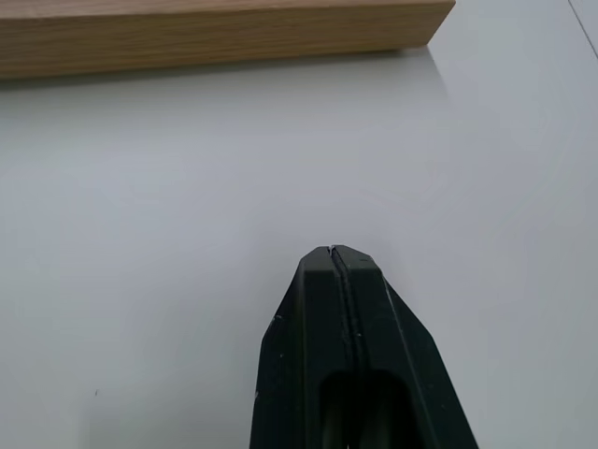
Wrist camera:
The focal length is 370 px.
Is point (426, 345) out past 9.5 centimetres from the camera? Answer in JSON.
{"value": false}
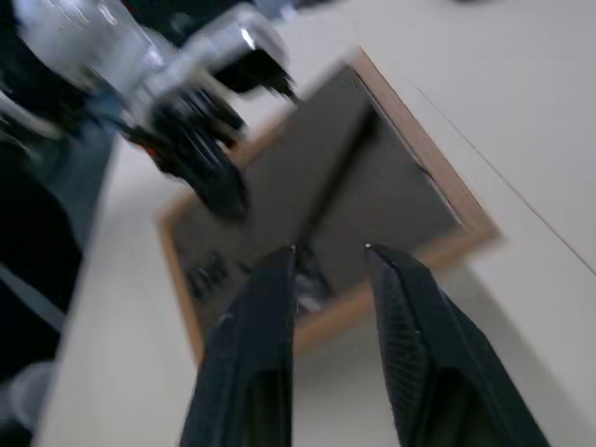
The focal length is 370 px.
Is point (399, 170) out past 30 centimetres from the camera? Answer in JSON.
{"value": false}
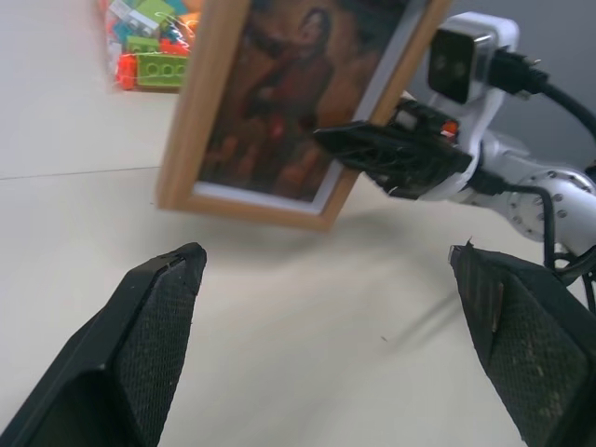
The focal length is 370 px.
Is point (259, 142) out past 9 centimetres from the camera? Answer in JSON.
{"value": true}
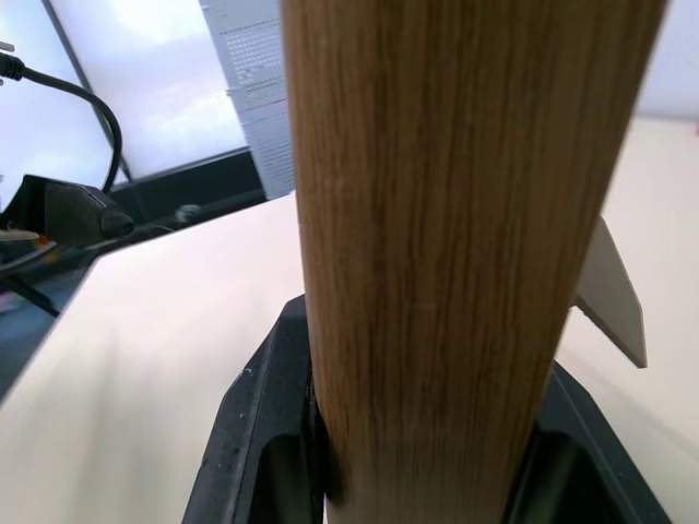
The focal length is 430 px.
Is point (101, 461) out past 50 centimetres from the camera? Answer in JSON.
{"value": false}
